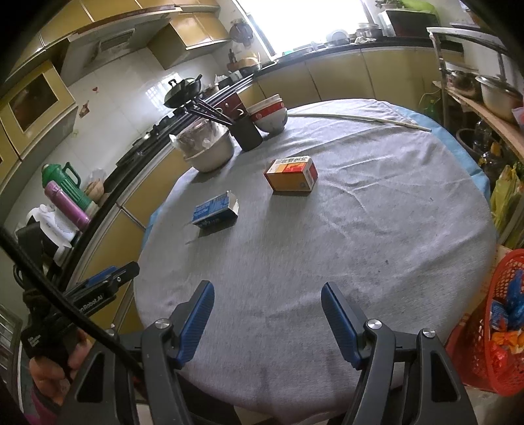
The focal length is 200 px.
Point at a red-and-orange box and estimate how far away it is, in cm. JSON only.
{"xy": [288, 174], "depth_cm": 33.9}
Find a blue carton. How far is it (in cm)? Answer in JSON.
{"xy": [221, 208], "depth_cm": 37.3}
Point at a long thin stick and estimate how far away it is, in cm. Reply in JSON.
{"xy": [383, 120], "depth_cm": 38.6}
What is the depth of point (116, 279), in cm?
16.9
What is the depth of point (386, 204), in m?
0.259
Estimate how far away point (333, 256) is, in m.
0.253
